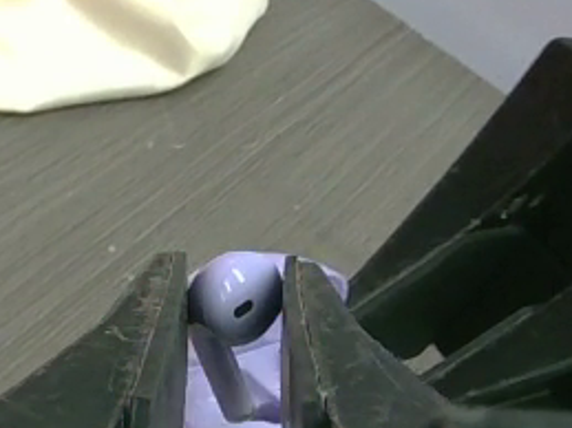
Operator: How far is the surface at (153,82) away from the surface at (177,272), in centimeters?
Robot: Roughly 41.6 cm
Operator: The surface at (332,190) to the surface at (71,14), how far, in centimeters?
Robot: Roughly 19.5 cm
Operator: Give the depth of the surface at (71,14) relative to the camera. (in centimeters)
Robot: Roughly 51.6 cm
